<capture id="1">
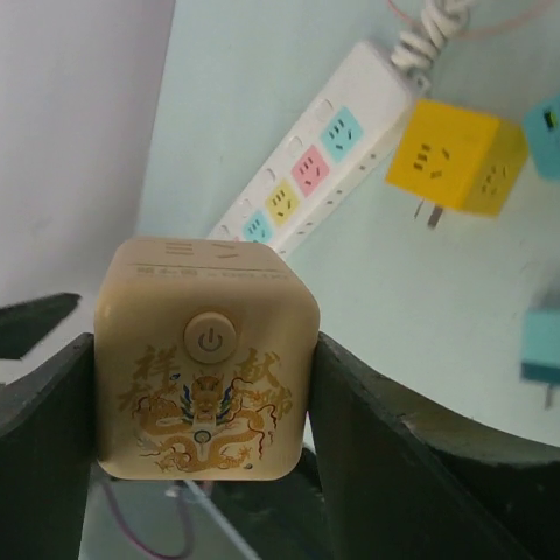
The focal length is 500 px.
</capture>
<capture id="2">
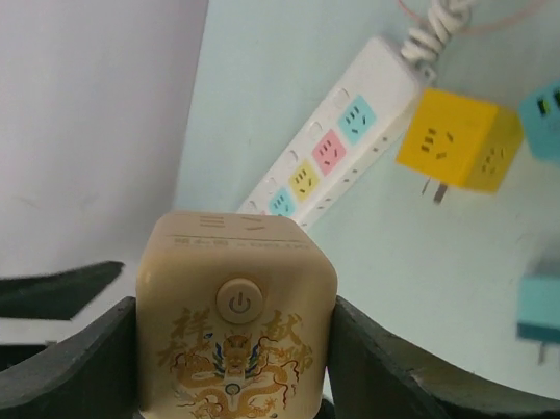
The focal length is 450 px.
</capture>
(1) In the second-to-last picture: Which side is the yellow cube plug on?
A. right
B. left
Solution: A
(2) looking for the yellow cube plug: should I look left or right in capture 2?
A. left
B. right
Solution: B
